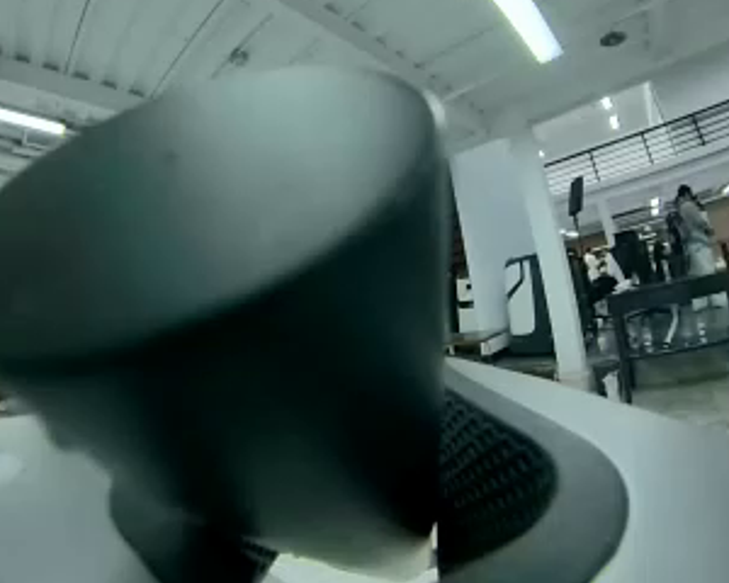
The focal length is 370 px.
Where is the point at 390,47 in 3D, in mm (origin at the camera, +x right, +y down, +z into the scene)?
(180, -1730, 2232)

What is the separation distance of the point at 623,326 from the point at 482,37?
97.74 inches

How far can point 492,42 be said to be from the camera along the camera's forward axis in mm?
2234

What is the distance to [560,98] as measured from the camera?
9.353ft

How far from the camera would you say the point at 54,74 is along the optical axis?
1.95 m

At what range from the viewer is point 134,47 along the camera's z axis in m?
1.90

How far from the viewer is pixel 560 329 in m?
3.07

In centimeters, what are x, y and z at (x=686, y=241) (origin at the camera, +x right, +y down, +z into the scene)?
(369.8, -34.0, 342.3)

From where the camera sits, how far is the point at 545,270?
3.14 meters

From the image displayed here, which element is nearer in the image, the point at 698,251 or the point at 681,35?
the point at 681,35

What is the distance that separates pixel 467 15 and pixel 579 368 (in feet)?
9.72

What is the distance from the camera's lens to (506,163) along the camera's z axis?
4334 millimetres

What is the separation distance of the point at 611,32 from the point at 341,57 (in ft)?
6.29

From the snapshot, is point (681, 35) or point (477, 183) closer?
point (681, 35)

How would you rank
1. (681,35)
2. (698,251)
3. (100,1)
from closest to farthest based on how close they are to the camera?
(100,1), (681,35), (698,251)

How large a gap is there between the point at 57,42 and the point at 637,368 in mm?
5144

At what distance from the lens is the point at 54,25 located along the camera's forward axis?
152.5 centimetres

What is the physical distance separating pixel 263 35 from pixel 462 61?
1.57 meters

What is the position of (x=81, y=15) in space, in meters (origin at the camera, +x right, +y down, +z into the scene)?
(-1.814, -1.557, 1.515)

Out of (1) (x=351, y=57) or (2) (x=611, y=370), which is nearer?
(1) (x=351, y=57)

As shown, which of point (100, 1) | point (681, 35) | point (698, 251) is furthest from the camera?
point (698, 251)

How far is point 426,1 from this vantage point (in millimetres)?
1789

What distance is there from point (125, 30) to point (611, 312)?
4.00 metres
